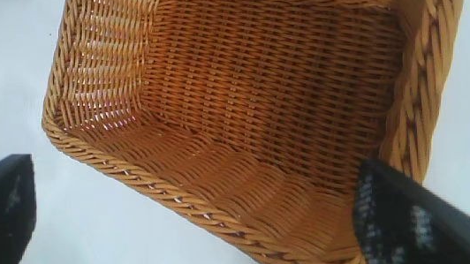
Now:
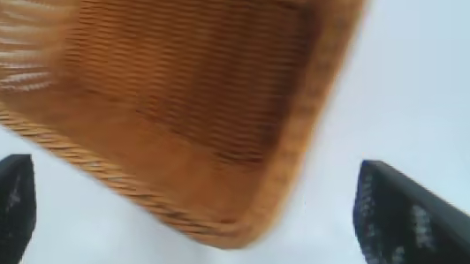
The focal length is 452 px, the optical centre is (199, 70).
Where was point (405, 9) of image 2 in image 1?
out of view
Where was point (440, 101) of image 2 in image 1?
out of view
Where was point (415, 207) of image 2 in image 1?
on the gripper
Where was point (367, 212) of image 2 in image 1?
on the gripper
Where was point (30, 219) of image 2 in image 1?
on the gripper
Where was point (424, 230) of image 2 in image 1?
on the gripper
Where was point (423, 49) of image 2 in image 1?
out of view
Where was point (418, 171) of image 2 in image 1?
out of view
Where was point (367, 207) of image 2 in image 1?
on the gripper
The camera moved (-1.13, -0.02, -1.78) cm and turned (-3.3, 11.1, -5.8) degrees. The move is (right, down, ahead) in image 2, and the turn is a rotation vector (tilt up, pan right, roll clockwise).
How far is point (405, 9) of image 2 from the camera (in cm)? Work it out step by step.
In image 1: out of view, so can't triangulate
Depth ≈ 29.7 cm
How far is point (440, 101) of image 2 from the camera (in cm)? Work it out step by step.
In image 1: out of view, so can't triangulate
Depth ≈ 28.4 cm
